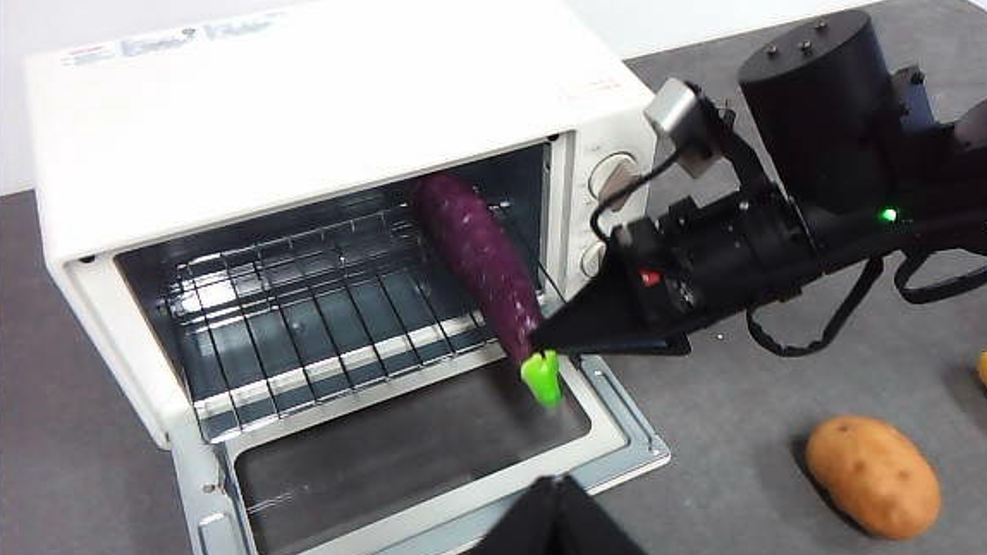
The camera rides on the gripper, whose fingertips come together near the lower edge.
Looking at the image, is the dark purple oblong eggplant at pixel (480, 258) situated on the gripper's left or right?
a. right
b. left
b.
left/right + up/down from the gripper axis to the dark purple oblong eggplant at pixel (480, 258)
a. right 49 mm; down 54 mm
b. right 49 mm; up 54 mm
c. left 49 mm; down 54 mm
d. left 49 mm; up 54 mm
c.
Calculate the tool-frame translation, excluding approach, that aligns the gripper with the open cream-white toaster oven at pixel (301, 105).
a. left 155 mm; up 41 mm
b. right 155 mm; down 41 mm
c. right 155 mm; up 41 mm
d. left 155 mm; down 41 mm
a.
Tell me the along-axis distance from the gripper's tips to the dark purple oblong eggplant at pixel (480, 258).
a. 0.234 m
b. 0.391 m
b.
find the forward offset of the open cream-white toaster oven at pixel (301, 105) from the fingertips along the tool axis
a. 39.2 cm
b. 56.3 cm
a.
